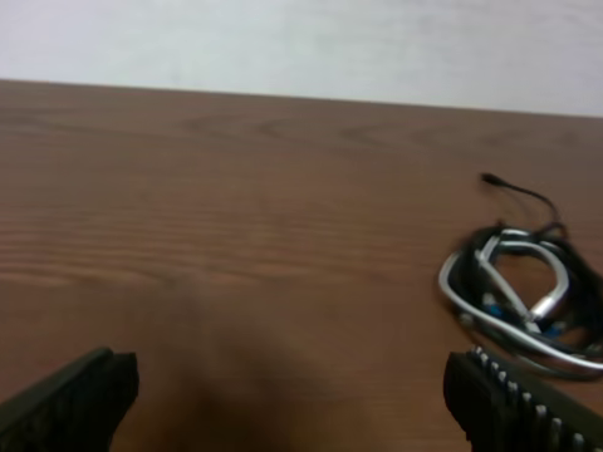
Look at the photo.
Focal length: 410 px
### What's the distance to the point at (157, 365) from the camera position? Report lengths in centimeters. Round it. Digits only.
25

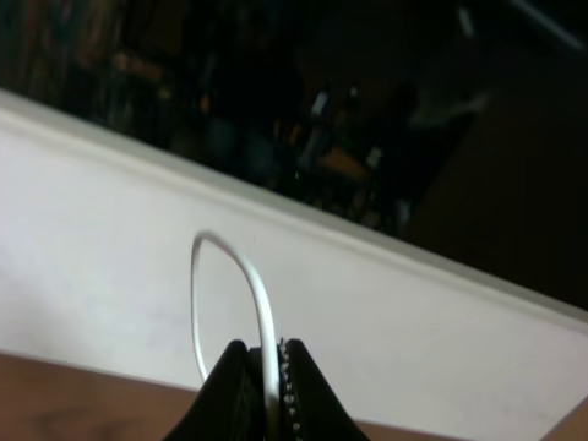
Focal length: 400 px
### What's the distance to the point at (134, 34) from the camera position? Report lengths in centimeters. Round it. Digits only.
56

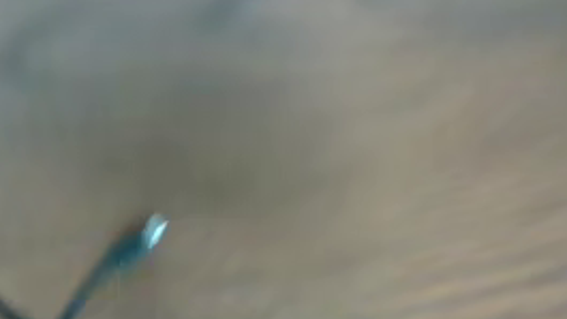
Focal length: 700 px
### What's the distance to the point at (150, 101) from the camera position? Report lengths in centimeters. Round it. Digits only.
37

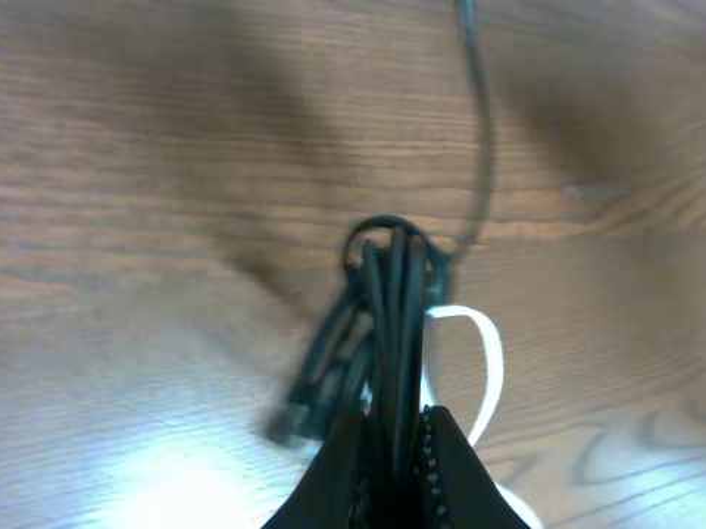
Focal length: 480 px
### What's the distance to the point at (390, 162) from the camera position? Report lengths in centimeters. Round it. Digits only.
36

